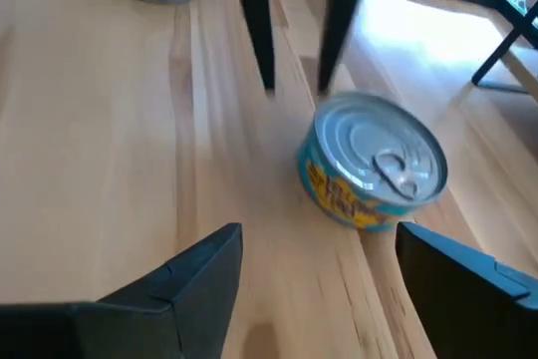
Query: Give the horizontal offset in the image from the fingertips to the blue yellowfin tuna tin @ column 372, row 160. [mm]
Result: 31 mm to the right, more or less.
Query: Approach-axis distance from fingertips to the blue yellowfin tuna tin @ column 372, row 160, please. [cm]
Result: Approximately 7.1 cm.
